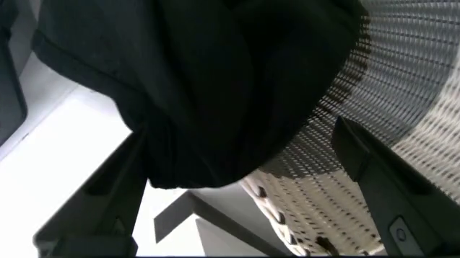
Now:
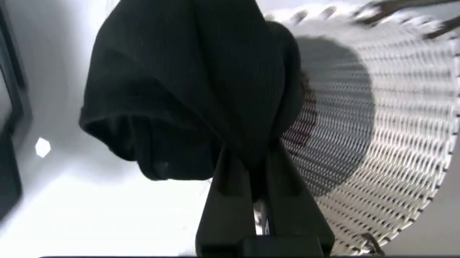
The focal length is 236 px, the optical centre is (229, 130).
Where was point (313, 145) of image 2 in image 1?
[351, 104]
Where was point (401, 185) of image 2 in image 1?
[453, 171]
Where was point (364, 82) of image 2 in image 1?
[447, 35]
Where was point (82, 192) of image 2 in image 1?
[93, 115]
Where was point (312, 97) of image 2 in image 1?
[366, 45]
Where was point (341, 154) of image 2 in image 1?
[384, 120]
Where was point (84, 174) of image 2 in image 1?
[95, 98]
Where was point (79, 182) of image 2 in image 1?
[90, 105]
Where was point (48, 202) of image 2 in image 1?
[58, 121]
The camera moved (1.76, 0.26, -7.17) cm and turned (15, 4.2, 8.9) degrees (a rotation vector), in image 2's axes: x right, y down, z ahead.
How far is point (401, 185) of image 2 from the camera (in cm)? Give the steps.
Same point in image 1: (453, 171)
Lens distortion: too large to triangulate
Depth by eye ≈ 46.6 cm
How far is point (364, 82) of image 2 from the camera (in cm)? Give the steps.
Same point in image 1: (447, 35)
Lens distortion: too large to triangulate
Depth by eye ≈ 50.9 cm
